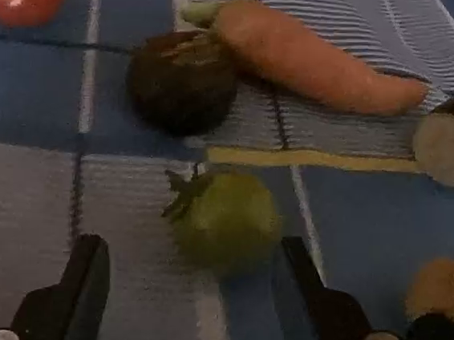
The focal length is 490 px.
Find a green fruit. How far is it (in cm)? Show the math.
Position in the image: (229, 222)
Edges: (168, 226), (280, 218)
Apparent span = sqrt((280 - 168)^2 + (226 - 218)^2) = 112 px
Actual span: about 3.3 cm
Distance from the camera = focal length * actual span / apparent span = 490 * 3.3 / 112 = 14.4 cm
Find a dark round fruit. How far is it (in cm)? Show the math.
Position in the image: (183, 82)
Edges: (125, 84), (239, 84)
Apparent span = 239 - 125 = 114 px
Actual span: about 4.1 cm
Distance from the camera = focal length * actual span / apparent span = 490 * 4.1 / 114 = 17.6 cm
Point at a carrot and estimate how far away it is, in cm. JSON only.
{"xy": [314, 62], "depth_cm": 19.2}
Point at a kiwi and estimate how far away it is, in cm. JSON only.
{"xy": [439, 286], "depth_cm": 13.6}
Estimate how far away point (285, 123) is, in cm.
19.5
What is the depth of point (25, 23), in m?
0.186
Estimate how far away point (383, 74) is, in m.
0.222
